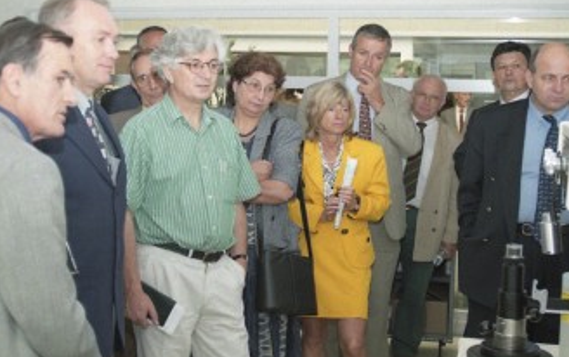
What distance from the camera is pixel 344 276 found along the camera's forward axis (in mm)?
3692

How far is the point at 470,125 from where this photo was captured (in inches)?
133

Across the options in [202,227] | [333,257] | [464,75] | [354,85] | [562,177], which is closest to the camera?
[562,177]

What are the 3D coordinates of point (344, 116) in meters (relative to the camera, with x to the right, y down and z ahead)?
(0.25, -0.25, 3.72)

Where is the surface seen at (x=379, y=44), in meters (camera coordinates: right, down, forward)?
(0.44, -0.63, 4.24)

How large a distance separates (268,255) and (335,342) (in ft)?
4.68

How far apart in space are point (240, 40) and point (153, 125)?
3.30m

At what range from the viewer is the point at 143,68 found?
424 cm

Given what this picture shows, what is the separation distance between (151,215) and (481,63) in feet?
11.3

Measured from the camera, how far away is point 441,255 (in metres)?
5.05

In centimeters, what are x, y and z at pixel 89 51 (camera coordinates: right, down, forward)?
(-53, -35, 242)

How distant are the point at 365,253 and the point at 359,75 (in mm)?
982

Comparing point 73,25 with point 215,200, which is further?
point 215,200

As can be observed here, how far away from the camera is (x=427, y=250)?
4.86 meters

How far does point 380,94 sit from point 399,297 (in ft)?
4.25

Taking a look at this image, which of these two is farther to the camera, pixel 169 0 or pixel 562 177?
pixel 169 0

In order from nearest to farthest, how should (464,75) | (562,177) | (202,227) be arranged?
(562,177) → (202,227) → (464,75)

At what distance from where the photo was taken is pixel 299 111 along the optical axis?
398cm

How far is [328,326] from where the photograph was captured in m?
4.28

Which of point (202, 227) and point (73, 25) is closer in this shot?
point (73, 25)

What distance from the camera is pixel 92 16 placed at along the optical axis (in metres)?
2.41

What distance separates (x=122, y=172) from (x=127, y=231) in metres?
0.32

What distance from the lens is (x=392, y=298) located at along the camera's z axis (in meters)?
5.15
